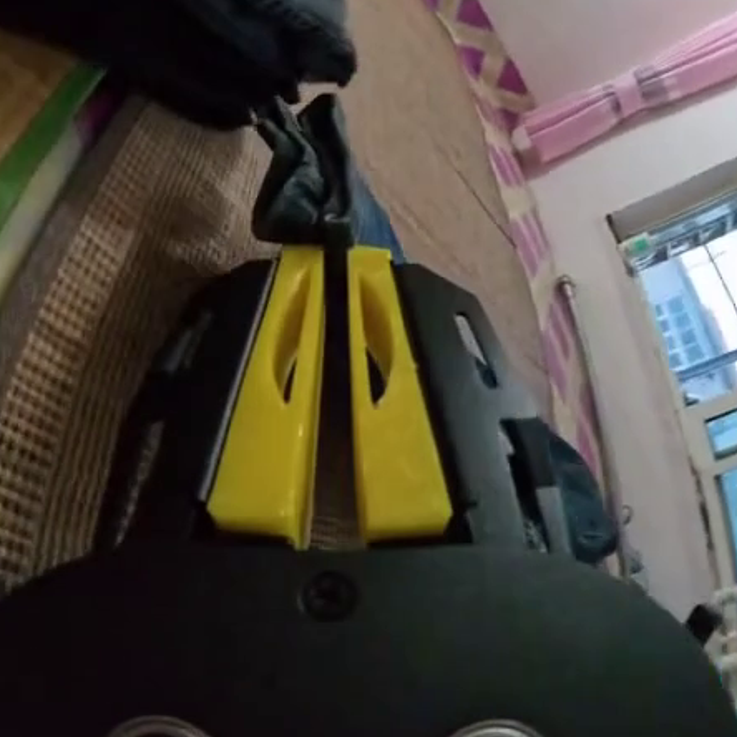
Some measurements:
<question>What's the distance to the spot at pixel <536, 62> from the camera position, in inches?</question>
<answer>Roughly 70.7 inches from the viewpoint.</answer>
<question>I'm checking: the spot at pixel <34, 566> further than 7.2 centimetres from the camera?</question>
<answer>Yes.</answer>
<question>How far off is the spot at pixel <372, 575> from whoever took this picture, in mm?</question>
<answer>I'd estimate 58 millimetres.</answer>
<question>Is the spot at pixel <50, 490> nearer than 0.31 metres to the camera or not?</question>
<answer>Yes.</answer>
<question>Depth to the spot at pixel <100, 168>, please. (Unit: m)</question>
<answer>Estimated at 0.218 metres.</answer>
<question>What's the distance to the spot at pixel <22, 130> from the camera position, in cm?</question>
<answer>It's roughly 16.9 centimetres from the lens.</answer>
